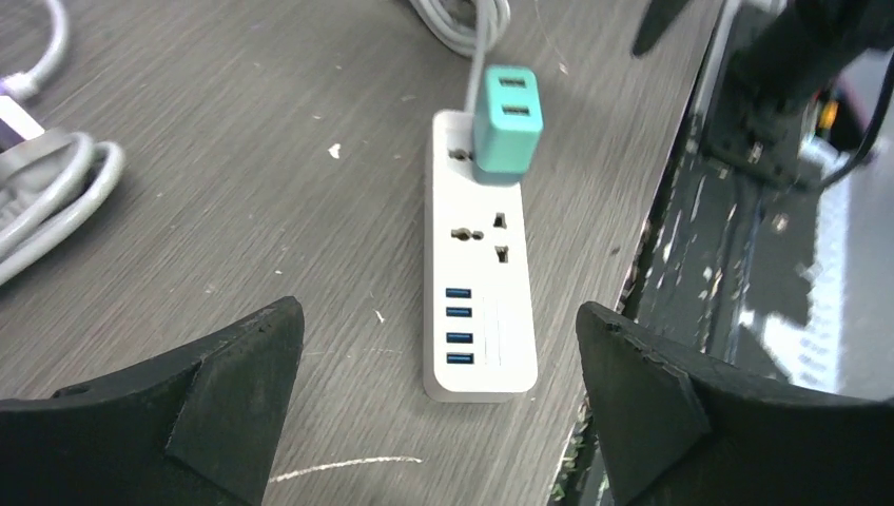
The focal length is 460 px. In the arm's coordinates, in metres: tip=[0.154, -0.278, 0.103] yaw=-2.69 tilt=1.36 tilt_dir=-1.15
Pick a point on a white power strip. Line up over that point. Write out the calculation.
White power strip: pixel (479, 364)
Where the gripper would land: (413, 373)
Offset right in the image ~ 0.027 m
Offset up in the image ~ -0.002 m
Image right, in the arm's axes = (cos(yaw), sin(yaw)) = (cos(-2.69), sin(-2.69)) = (-0.900, -0.436)
Image up, in the arm's axes = (-sin(yaw), cos(yaw)) = (0.436, -0.900)
Move = offset right * image right + offset up * image up = 0.027 * (-0.900, -0.436) + (-0.002) * (0.436, -0.900) = (-0.025, -0.010) m
Target = tip + move = (0.154, -0.278) + (-0.025, -0.010) = (0.129, -0.288) m
Length of the move = sqrt((-0.025)**2 + (-0.010)**2) = 0.027 m
Lined up before the move (within 0.02 m)? 0.027 >= 0.02, so no
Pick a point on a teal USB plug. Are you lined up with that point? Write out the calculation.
Teal USB plug: pixel (507, 127)
Where the gripper would land: (413, 373)
Offset right in the image ~ 0.032 m
Offset up in the image ~ 0.093 m
Image right, in the arm's axes = (cos(yaw), sin(yaw)) = (cos(-2.69), sin(-2.69)) = (-0.900, -0.436)
Image up, in the arm's axes = (-sin(yaw), cos(yaw)) = (0.436, -0.900)
Move = offset right * image right + offset up * image up = 0.032 * (-0.900, -0.436) + 0.093 * (0.436, -0.900) = (0.012, -0.098) m
Target = tip + move = (0.154, -0.278) + (0.012, -0.098) = (0.166, -0.376) m
Length of the move = sqrt(0.012**2 + (-0.098)**2) = 0.099 m
Lined up (within 0.02 m)? 0.099 >= 0.02, so no
